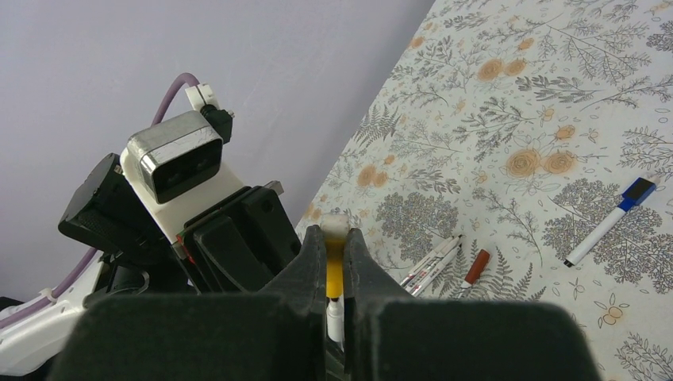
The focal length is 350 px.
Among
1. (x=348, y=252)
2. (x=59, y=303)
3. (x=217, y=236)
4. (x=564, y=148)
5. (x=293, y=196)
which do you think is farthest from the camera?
(x=293, y=196)

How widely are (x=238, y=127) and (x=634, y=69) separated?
0.595 metres

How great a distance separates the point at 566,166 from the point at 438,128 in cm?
20.8

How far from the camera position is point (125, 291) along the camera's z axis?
11.48 inches

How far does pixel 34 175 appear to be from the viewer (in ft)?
1.809

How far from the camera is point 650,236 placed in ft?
0.987

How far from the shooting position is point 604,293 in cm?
30.8

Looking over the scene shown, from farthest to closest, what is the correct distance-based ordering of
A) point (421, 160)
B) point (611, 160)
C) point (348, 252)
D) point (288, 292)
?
point (421, 160) > point (611, 160) > point (348, 252) > point (288, 292)

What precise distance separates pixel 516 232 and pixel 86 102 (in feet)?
2.151

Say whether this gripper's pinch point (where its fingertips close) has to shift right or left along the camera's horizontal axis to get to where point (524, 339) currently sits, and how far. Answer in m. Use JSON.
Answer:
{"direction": "right", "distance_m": 0.018}

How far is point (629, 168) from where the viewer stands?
1.093ft

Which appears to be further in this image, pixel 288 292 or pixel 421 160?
pixel 421 160

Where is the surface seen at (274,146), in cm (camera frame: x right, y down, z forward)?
(-13.4, -10.0, 71.3)

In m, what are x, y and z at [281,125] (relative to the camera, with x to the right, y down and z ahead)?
(-0.119, -0.141, 0.703)

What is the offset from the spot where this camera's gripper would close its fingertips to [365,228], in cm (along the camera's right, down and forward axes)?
(4.4, 4.0, 42.7)

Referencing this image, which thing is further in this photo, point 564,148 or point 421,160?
point 421,160

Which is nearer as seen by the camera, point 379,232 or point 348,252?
point 348,252

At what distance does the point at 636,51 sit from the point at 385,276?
458 mm

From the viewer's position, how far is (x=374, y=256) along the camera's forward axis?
1.758 feet

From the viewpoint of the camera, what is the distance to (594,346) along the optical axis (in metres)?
0.297

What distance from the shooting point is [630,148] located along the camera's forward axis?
340 mm

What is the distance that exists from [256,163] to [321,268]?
637 mm

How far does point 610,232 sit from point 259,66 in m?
0.589

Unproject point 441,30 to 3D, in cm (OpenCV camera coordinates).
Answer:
(19.4, -31.3, 65.2)

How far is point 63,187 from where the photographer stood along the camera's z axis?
57.5 cm

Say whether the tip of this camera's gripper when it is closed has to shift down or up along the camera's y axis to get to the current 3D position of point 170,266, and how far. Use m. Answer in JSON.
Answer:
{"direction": "down", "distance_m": 0.045}

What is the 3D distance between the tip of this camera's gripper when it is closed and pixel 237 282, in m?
0.080
